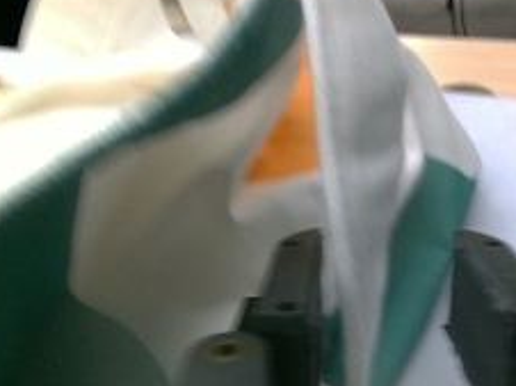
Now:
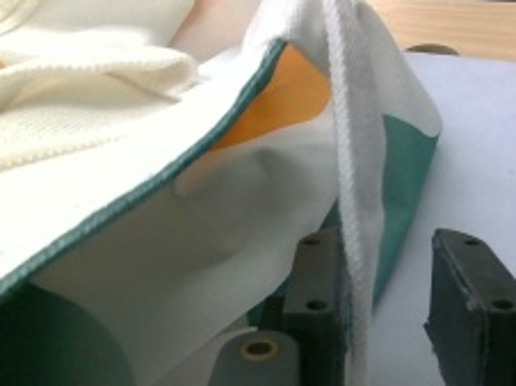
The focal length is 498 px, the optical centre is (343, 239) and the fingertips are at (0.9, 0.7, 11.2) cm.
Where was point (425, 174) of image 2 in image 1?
[465, 214]
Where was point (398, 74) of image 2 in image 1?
[442, 117]
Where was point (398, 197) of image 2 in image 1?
[439, 237]
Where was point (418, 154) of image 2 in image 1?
[458, 194]
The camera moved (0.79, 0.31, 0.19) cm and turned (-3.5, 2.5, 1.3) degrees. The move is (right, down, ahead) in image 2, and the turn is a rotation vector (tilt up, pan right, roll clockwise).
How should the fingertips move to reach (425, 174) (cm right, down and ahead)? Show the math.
In image 1: (465, 214)
Lens distortion: small
Corrected for the turn = (465, 214) rotated by (3.5, -2.5, -1.3) degrees = (442, 181)
Disparity in x = 442 − 425 = 17 px
Pixels from centre = 442 − 343 = 99 px
Depth = (focal length × move right − pixels from centre × move ahead) ÷ disparity = (498 × 0.79 − 99 × 0.19) ÷ 17 = (393.42 − 18.81) ÷ 17 = 374.61 ÷ 17 = 22.0 cm
Right of the camera = (x − centre x) × depth ÷ focal length = (425 − 343) × 22.0 ÷ 498 = 3.6 cm
Down from the camera = (y − centre y) × depth ÷ focal length = (174 − 239) × 22.0 ÷ 498 = -2.9 cm
From the fingertips = (right, down, depth) − fingertips = (3.6, -2.9, 22.0) − (0.9, 0.7, 11.2) = (2.7, -3.6, 10.8) cm
Between the fingers? no
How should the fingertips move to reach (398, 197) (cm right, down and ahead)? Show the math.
In image 1: (439, 237)
Lens distortion: small
Corrected for the turn = (439, 237) rotated by (3.5, -2.5, -1.3) degrees = (416, 205)
Disparity in x = 416 − 398 = 18 px
Pixels from centre = 416 − 343 = 73 px
Depth = (focal length × move right − pixels from centre × move ahead) ÷ disparity = (498 × 0.79 − 73 × 0.19) ÷ 18 = (393.42 − 13.87) ÷ 18 = 379.55 ÷ 18 = 21.1 cm
Right of the camera = (x − centre x) × depth ÷ focal length = (398 − 343) × 21.1 ÷ 498 = 2.3 cm
Down from the camera = (y − centre y) × depth ÷ focal length = (197 − 239) × 21.1 ÷ 498 = -1.8 cm
From the fingertips = (right, down, depth) − fingertips = (2.3, -1.8, 21.1) − (0.9, 0.7, 11.2) = (1.4, -2.5, 9.9) cm
Between the fingers? no
